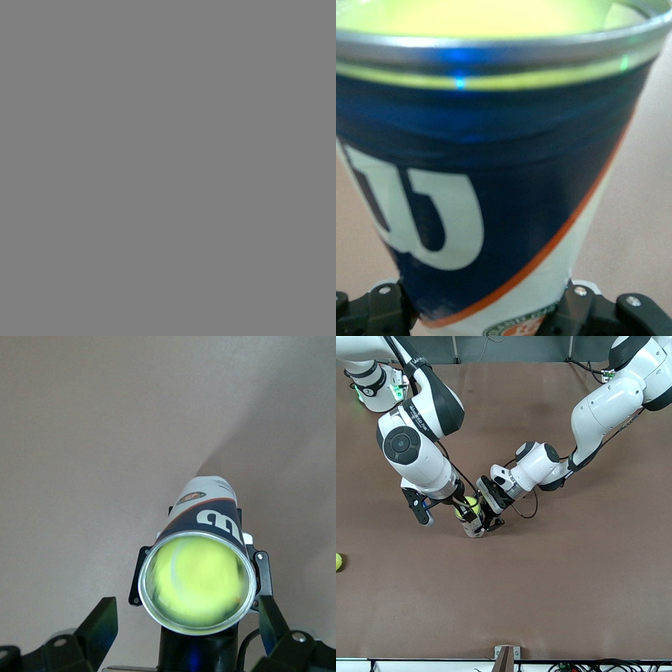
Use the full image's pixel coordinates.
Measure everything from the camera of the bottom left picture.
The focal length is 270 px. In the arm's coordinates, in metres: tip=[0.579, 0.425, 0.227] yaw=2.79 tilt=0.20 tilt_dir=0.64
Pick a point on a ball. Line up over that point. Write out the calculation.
Ball: at (197, 582)
Going straight down, the gripper lands at: (189, 599)
Error right in the picture ≈ 0.004 m
Error up in the picture ≈ 0.010 m
Picture right, in the arm's axes = (cos(yaw), sin(yaw)) = (cos(2.79), sin(2.79)) = (-0.939, 0.344)
Picture up, in the arm's axes = (-sin(yaw), cos(yaw)) = (-0.344, -0.939)
Move = error right * picture right + error up * picture up = 0.004 * (-0.939, 0.344) + 0.010 * (-0.344, -0.939) = (-0.007, -0.008) m
New position = tip + move = (0.579, 0.425) + (-0.007, -0.008) = (0.572, 0.417) m
Distance to move = sqrt((-0.007)^2 + (-0.008)^2) = 0.011 m
Already lined up (within 0.02 m)? 0.011 < 0.02, so yes
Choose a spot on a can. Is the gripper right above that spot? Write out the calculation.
Can: at (211, 515)
Going straight down, the gripper lands at: (189, 599)
Error right in the picture ≈ 0.012 m
Error up in the picture ≈ 0.046 m
Picture right, in the arm's axes = (cos(yaw), sin(yaw)) = (cos(2.79), sin(2.79)) = (-0.939, 0.344)
Picture up, in the arm's axes = (-sin(yaw), cos(yaw)) = (-0.344, -0.939)
Move = error right * picture right + error up * picture up = 0.012 * (-0.939, 0.344) + 0.046 * (-0.344, -0.939) = (-0.027, -0.039) m
New position = tip + move = (0.579, 0.425) + (-0.027, -0.039) = (0.552, 0.386) m
Distance to move = sqrt((-0.027)^2 + (-0.039)^2) = 0.047 m
Lined up (within 0.02 m)? 0.047 >= 0.02, so no
